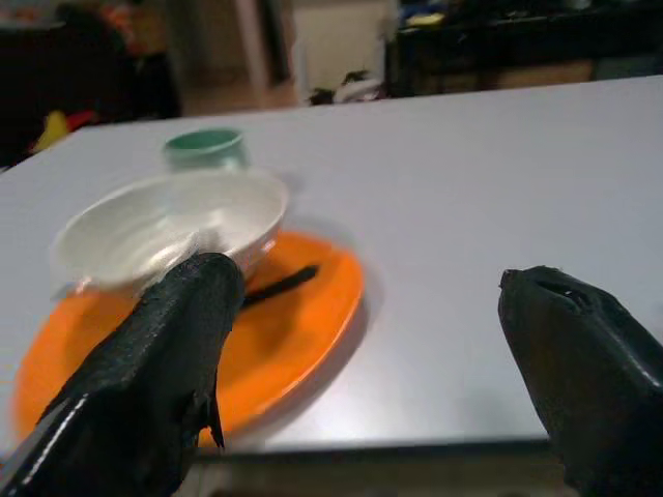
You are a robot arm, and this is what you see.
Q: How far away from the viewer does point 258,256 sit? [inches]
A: Close to 11 in.
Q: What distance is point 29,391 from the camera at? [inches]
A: It's about 10 in away.
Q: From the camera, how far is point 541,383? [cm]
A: Around 8 cm.
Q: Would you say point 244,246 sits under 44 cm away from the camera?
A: Yes.
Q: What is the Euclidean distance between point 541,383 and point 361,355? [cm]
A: Roughly 19 cm in a straight line.
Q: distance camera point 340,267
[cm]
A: Looks like 32 cm.
